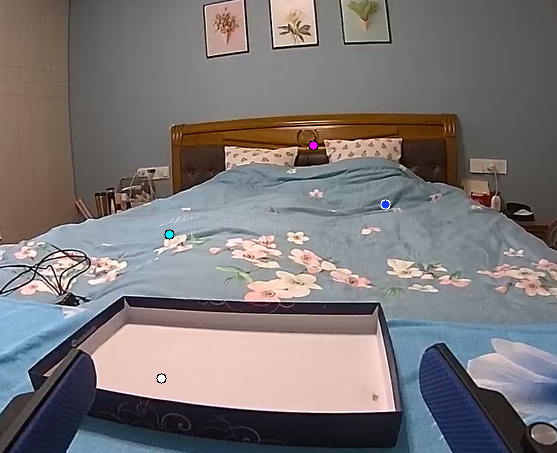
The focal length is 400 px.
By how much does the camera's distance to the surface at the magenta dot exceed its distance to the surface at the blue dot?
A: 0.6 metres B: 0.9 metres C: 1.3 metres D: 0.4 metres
A
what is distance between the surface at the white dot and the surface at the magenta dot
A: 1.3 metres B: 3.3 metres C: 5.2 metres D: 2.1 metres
D
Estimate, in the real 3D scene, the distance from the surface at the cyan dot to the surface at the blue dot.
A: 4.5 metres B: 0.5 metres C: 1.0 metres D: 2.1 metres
C
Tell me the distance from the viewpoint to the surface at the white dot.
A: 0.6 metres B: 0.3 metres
B
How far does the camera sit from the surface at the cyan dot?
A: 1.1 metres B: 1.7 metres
A
